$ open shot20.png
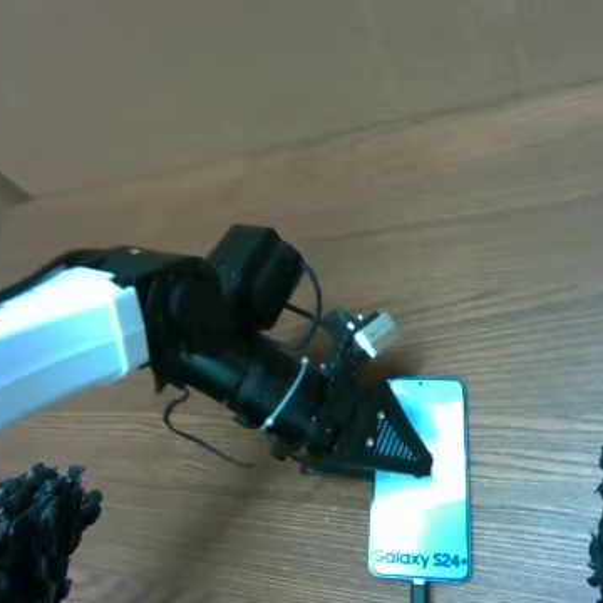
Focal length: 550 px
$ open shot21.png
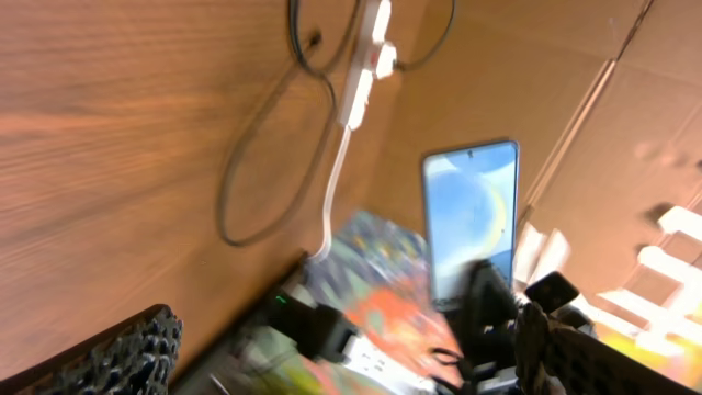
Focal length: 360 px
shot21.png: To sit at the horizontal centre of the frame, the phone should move left.
